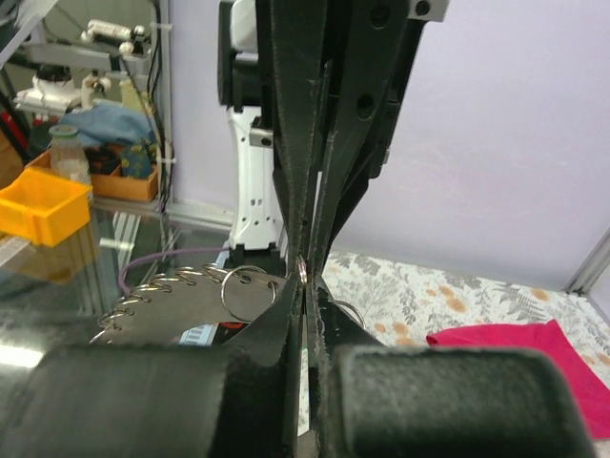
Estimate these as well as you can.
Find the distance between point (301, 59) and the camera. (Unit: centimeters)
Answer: 14.6 centimeters.
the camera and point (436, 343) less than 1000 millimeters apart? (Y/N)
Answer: Y.
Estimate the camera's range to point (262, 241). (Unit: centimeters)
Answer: 53.3 centimeters.
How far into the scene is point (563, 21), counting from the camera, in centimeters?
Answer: 63.3 centimeters.
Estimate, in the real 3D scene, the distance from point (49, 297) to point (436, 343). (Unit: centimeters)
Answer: 63.4 centimeters.
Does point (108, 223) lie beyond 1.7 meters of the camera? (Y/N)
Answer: N.
